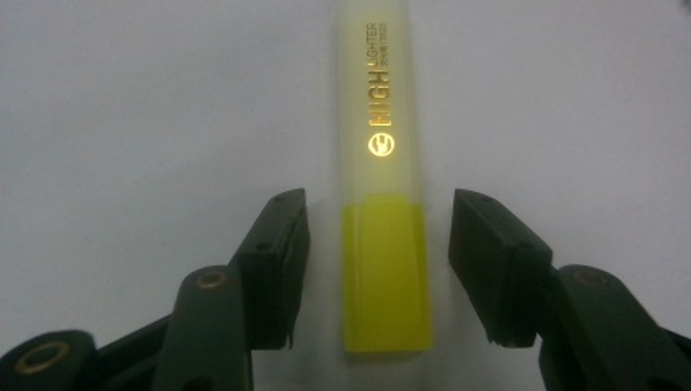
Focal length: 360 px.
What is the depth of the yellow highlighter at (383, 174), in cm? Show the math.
True size: about 2.4 cm
Opposite edges: (342, 176), (417, 174)
Apparent size = sqrt((417 - 342)^2 + (176 - 174)^2) = 75 px
Depth = focal length * true size / apparent size = 360 * 2.4 / 75 = 11.5 cm
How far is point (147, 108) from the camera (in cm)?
12.3
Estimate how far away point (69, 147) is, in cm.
11.8
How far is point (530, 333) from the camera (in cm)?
7.1
